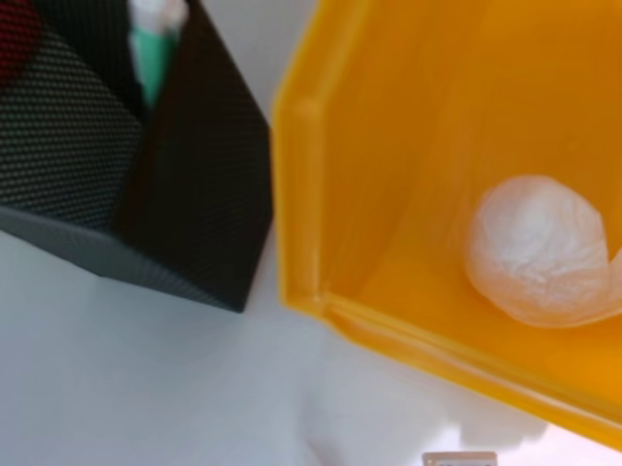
Q1. Which sits further from the lens, the spot at (284, 122) or the spot at (232, 390)? Tell me briefly.
A1. I'd go with the spot at (232, 390).

Q2. Quick one: how much further out is the spot at (431, 218) than the spot at (295, 143)? Tell me briefly.
A2. Roughly 105mm farther from the camera.

Q3. So how far is the spot at (431, 218) from the spot at (295, 143)? Tell me briefly.
A3. Approximately 118mm.

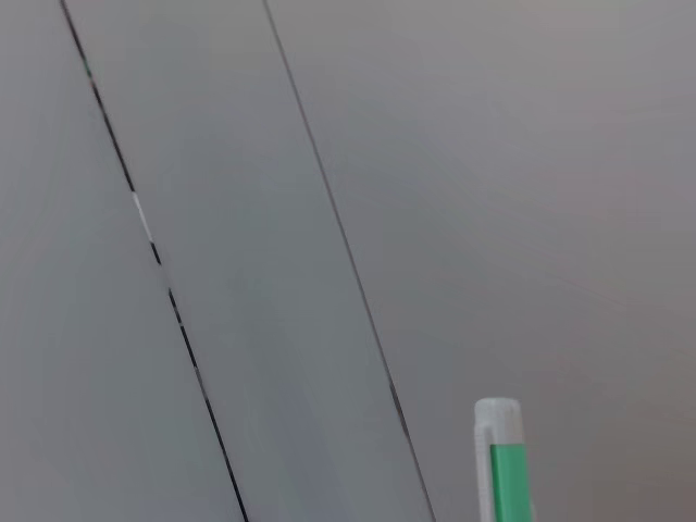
Q4. Which sits further from the lens, the spot at (34, 382) or the spot at (550, 468)? Tell me briefly.
A4. I'd go with the spot at (34, 382).

Q5. Quick one: how much further out is the spot at (451, 54) than the spot at (658, 236)? Tell me briefly.
A5. Roughly 62mm farther from the camera.

Q6. So how far is the spot at (120, 252) from the spot at (481, 370)? Tell me briefly.
A6. Approximately 543mm.

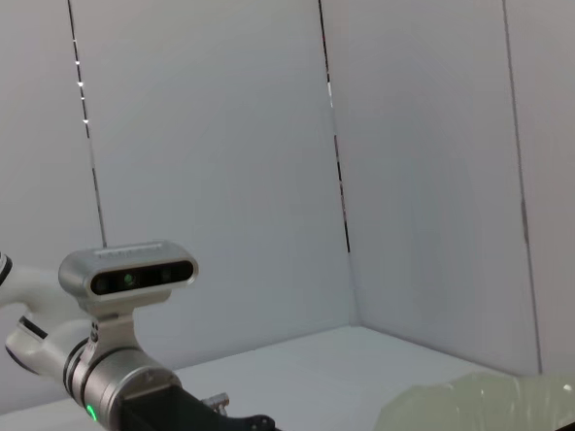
Q7. Quick one: how much further out is the spot at (111, 92) than the spot at (482, 159)? Tell me briefly.
A7. Roughly 163mm farther from the camera.

Q8. So how far is the spot at (482, 159) from the spot at (485, 21)? Tell me briefly.
A8. Approximately 161mm.

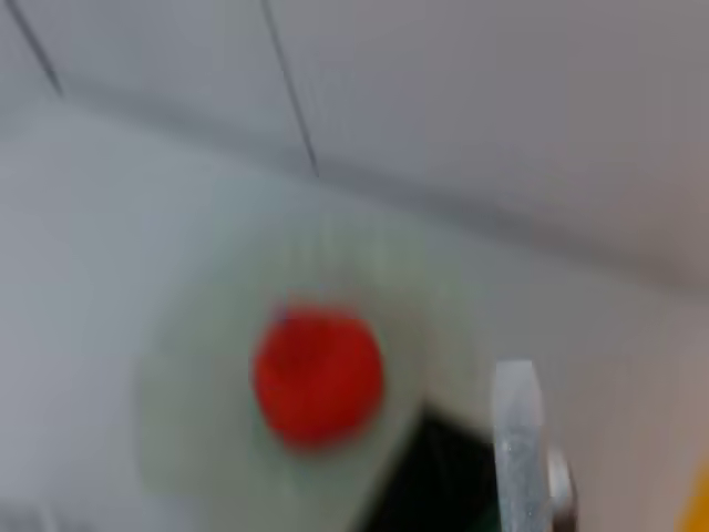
Q9. Quick one: how much further out is the spot at (99, 101) than the spot at (184, 40)? Tell me briefly.
A9. Roughly 95mm farther from the camera.

Q10. So how far is the spot at (657, 339) from the spot at (627, 431)? Tell me briefly.
A10. Approximately 65mm.

